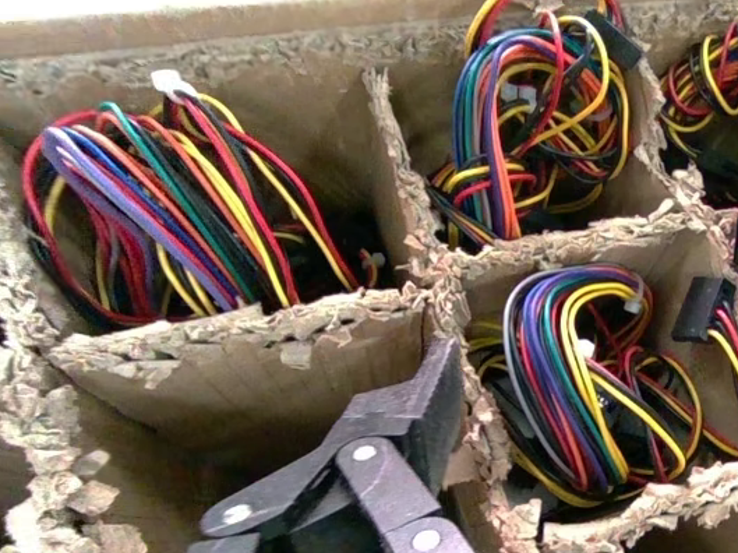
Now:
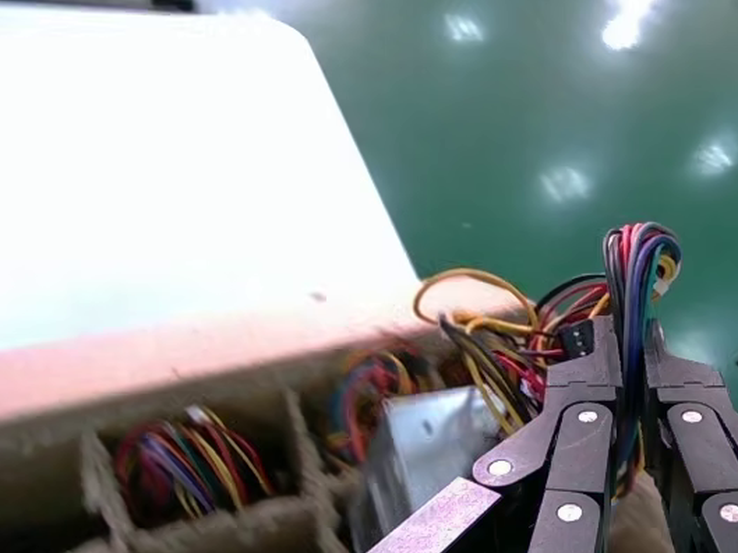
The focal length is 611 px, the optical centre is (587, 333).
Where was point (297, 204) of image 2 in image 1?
out of view
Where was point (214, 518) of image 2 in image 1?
[231, 319]
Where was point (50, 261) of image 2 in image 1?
out of view
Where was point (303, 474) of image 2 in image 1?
[406, 246]
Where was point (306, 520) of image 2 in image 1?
[415, 335]
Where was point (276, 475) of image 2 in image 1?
[361, 254]
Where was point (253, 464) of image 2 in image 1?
[312, 224]
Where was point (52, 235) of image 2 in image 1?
out of view
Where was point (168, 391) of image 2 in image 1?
[103, 36]
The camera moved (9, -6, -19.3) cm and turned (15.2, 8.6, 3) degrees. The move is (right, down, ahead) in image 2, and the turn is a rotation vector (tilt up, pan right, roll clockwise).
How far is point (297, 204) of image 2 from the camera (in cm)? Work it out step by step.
Same point in image 1: out of view, so can't triangulate
Estimated depth ≈ 74.5 cm
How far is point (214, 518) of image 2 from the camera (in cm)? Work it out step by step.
Same point in image 1: (231, 319)
Lens distortion: small
Corrected for the turn = (231, 319) rotated by (-15.2, -8.6, -3) degrees = (83, 517)
Parallax in x = 83 - 214 = -131 px
Pixels from centre = 83 - 587 = -504 px
Depth = (focal length * move right - pixels from centre * move ahead) / parallax = (611 * 9 - (-504) * (-19.3)) / (-131) = (5499 - 9727.2) / (-131) = -4228.2 / (-131) = 32.3 cm
